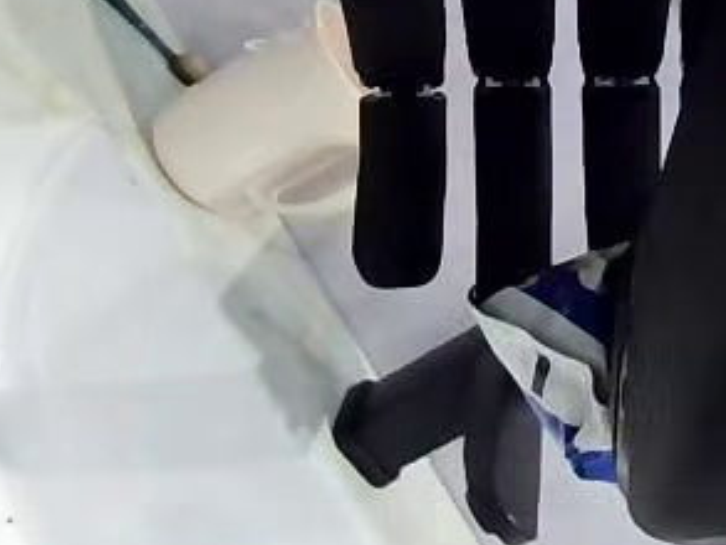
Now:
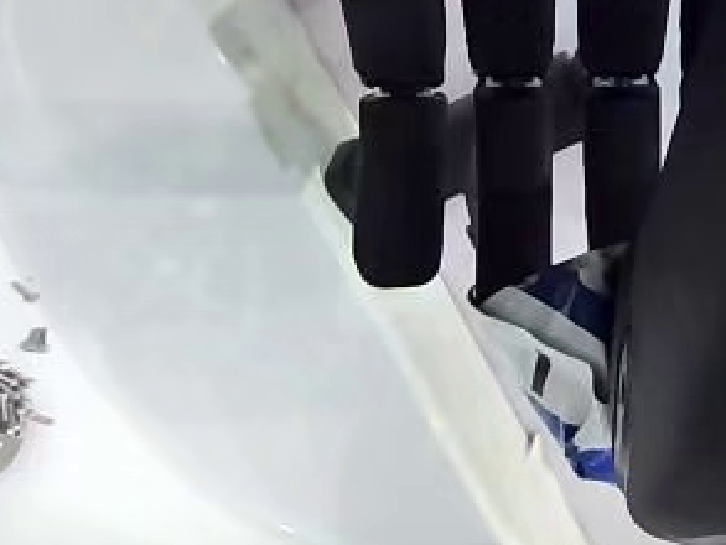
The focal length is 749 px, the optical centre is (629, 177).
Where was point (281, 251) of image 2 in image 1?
[291, 513]
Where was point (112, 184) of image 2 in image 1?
[126, 463]
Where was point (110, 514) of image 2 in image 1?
out of view
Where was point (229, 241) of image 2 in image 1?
[239, 509]
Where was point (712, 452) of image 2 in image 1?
on the gripper
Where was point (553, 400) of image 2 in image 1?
on the gripper
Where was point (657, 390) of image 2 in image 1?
on the gripper
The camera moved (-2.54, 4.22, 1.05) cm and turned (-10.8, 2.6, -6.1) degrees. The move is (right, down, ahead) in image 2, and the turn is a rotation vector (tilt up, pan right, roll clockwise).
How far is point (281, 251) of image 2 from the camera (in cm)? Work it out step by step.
Match in image 1: (291, 513)
Lens distortion: small
Corrected for the turn = (291, 513) rotated by (10.8, -2.6, 6.1) degrees = (245, 323)
Disparity in y = 323 - 251 = 72 px
Pixels from centre = 323 - 177 = 146 px
Depth = (focal length * move down - pixels from centre * move ahead) / disparity = (749 * 4.22 - 146 * 1.05) / 72 = (3160.78 - 153.3) / 72 = 3007.48 / 72 = 41.8 cm
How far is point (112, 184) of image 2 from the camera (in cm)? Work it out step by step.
Match in image 1: (126, 463)
Lens distortion: small
Corrected for the turn = (126, 463) rotated by (10.8, -2.6, 6.1) degrees = (80, 262)
Disparity in y = 262 - 184 = 78 px
Pixels from centre = 262 - 177 = 85 px
Depth = (focal length * move down - pixels from centre * move ahead) / disparity = (749 * 4.22 - 85 * 1.05) / 78 = (3160.78 - 89.25) / 78 = 3071.53 / 78 = 39.4 cm
